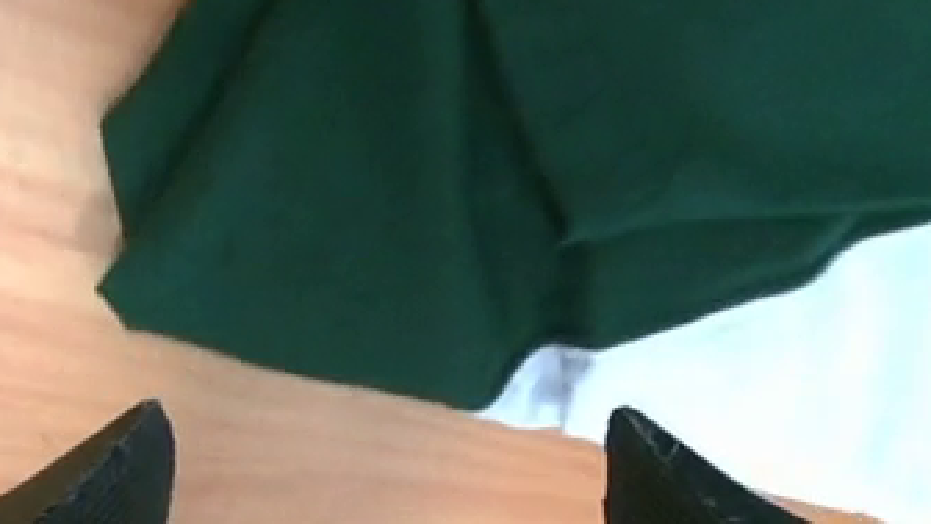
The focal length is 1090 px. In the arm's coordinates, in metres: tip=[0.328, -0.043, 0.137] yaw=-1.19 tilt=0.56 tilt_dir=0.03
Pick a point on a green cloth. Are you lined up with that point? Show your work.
Green cloth: at (666, 23)
Spot straight below the gripper: (287, 224)
Gap right in the image ≈ 0.087 m
Gap up in the image ≈ 0.046 m
Image right, in the arm's axes = (cos(yaw), sin(yaw)) = (cos(-1.19), sin(-1.19)) = (0.372, -0.928)
Image up, in the arm's axes = (-sin(yaw), cos(yaw)) = (0.928, 0.372)
Move = gap right · image right + gap up · image up = 0.087 · (0.372, -0.928) + 0.046 · (0.928, 0.372) = (0.075, -0.064) m
Goal = tip + move = (0.328, -0.043) + (0.075, -0.064) = (0.403, -0.107) m
Length of the move = √(0.075² + (-0.064)²) = 0.099 m
Lined up (within 0.02 m)? 0.099 ≥ 0.02, so no
